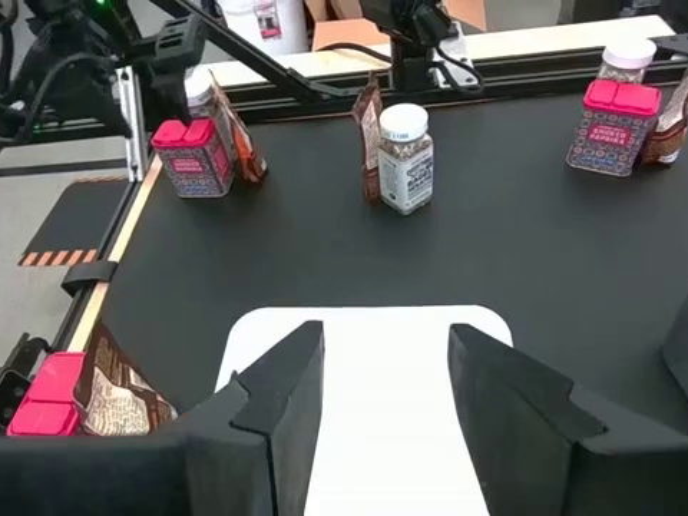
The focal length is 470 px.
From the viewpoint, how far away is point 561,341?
1.268 ft

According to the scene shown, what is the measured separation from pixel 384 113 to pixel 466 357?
38.3 cm

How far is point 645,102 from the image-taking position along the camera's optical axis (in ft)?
1.460

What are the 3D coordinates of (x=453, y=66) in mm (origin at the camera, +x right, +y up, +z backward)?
(149, 260, -628)

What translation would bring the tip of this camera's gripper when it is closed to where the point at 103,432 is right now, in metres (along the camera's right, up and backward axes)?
(-0.164, -0.092, -0.185)

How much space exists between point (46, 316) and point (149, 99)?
4.197ft

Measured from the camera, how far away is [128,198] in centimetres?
58.4

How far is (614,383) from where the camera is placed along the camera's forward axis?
35.8cm

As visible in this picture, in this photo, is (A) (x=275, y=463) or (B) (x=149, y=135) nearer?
(A) (x=275, y=463)

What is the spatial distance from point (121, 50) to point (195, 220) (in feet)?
0.627

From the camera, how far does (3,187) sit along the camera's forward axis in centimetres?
211.6

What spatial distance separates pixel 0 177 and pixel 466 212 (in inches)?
96.25

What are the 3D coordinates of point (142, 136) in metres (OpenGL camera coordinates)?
(-0.266, 0.160, -0.612)

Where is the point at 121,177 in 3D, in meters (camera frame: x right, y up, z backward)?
(-0.975, 0.354, -2.025)

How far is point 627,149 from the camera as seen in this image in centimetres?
47.4

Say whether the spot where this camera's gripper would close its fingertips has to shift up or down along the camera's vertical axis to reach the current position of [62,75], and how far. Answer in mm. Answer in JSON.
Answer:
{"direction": "up", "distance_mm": 171}

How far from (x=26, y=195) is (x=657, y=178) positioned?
2.352m

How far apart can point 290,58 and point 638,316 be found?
62.5cm

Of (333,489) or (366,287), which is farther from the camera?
(366,287)

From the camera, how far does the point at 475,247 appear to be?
462 millimetres

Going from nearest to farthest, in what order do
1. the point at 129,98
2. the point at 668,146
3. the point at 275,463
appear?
1. the point at 275,463
2. the point at 668,146
3. the point at 129,98

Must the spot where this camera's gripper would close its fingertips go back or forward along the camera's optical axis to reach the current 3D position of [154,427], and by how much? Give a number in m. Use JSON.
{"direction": "forward", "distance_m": 0.229}

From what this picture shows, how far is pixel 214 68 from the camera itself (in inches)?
29.81

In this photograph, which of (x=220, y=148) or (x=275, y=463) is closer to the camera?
(x=275, y=463)

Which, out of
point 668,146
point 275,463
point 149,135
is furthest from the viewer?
point 149,135

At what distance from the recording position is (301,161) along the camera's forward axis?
0.585 metres

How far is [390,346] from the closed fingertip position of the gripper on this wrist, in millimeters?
213
